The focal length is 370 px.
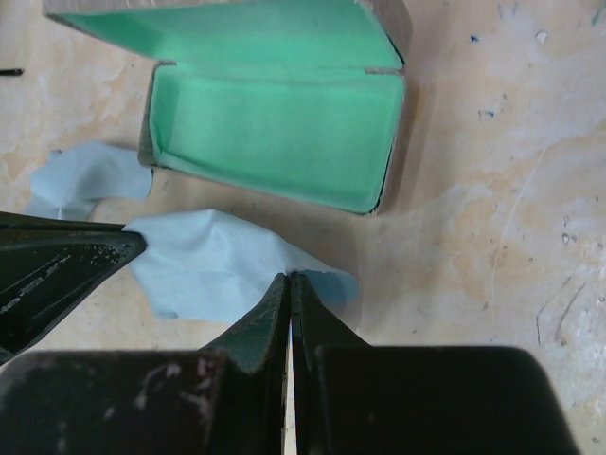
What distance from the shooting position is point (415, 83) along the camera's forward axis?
0.573 ft

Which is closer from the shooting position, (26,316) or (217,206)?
(26,316)

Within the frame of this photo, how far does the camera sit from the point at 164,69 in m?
0.23

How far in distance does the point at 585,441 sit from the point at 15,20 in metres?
0.49

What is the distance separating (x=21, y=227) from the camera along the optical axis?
0.571 ft

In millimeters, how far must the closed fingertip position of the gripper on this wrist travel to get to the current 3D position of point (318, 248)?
53

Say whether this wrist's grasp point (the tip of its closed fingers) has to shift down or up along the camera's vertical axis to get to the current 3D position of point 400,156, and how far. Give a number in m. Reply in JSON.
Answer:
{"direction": "up", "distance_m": 0.056}

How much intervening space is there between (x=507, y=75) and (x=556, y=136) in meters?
0.03

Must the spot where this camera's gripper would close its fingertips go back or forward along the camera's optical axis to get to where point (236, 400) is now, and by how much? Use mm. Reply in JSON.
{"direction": "back", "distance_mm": 114}

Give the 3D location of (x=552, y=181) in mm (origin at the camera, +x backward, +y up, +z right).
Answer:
(-151, 20, 103)

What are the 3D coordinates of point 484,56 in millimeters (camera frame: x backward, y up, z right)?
(-161, 76, 80)

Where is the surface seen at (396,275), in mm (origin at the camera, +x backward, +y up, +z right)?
(-181, -22, 45)

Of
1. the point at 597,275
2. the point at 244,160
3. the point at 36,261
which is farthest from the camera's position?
the point at 244,160

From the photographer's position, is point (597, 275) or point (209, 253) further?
point (209, 253)

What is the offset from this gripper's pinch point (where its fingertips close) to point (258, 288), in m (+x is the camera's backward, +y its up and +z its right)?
(-0.024, -0.007, -0.017)

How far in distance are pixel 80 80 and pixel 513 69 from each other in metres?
0.30

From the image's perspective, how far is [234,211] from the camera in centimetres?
22.4

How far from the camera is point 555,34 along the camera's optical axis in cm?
14.9

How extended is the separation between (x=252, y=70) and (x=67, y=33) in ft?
0.66

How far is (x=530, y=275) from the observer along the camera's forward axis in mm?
155

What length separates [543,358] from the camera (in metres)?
0.15

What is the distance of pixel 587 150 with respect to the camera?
0.477ft

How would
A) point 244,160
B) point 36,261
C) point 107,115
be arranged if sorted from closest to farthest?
point 36,261 → point 244,160 → point 107,115

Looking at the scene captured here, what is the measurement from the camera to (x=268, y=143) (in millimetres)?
209

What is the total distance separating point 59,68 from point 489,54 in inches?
12.54

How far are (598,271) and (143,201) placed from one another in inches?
10.16

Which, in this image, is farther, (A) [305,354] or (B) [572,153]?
(B) [572,153]
